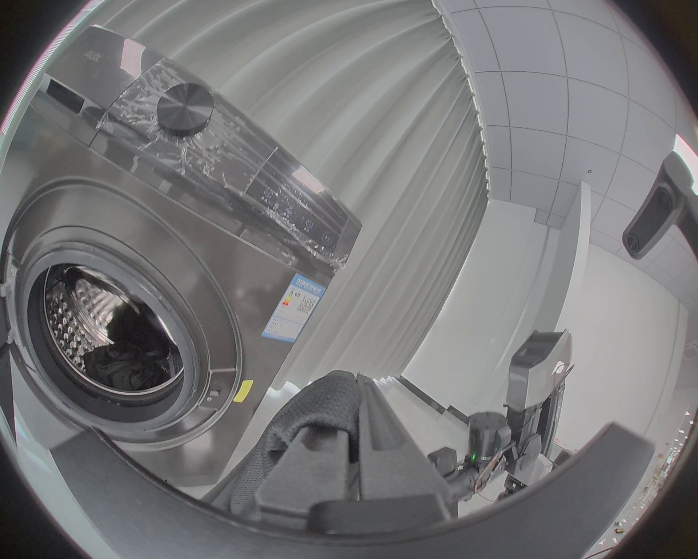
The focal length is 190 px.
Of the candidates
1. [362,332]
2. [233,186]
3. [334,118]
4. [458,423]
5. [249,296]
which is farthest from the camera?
[458,423]

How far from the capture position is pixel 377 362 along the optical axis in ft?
5.122

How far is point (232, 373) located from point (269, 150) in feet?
1.072

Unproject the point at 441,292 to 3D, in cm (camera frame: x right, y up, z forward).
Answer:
(101.9, -14.9, 193.9)

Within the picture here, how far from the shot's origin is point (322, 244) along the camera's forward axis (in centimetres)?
26.7

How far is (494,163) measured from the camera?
1724 mm

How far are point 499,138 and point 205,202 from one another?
2576mm

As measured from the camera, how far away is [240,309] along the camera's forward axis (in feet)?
0.761

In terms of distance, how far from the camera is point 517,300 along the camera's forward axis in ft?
5.743

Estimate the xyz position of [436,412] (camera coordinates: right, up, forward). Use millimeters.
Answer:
(1006, -1531, 1769)

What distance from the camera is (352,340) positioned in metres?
1.179

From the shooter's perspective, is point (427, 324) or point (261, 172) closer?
point (261, 172)

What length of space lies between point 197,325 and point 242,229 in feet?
0.471

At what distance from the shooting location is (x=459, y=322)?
206.2 centimetres

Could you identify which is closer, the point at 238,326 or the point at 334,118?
the point at 238,326

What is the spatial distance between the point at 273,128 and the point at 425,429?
2.193 meters

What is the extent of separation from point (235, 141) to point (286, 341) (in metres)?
0.290

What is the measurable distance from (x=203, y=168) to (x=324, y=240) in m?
0.176

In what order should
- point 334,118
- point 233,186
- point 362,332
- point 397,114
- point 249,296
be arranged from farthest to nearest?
point 362,332 > point 397,114 > point 334,118 > point 249,296 > point 233,186

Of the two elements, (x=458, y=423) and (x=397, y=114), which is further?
(x=458, y=423)

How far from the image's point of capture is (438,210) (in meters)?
1.288

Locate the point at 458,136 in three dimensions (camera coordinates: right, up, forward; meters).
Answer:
(0.885, 1.142, 1.149)

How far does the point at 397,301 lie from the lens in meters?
1.352
